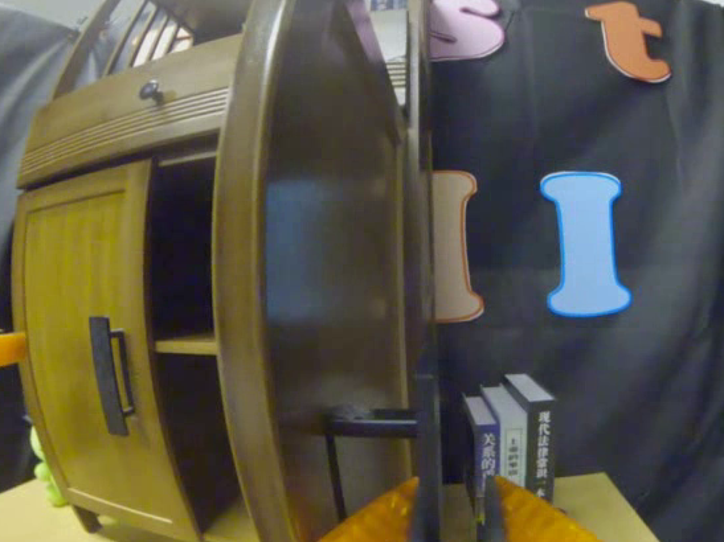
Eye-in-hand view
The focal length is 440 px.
Operator: Need depth of the spot at (x=569, y=353) from the camera. Use cm.
Robot: around 69.9 centimeters
Operator: I wonder if the spot at (x=594, y=197) is further away from the camera than the spot at (x=606, y=496).
Robot: yes
Operator: How far into the scene is the spot at (x=658, y=168), counting from the camera in cm?
Robot: around 68.0 centimeters
Operator: how far between the spot at (x=609, y=144) and the spot at (x=659, y=368)
Use cm.
Robot: around 52.1 centimeters
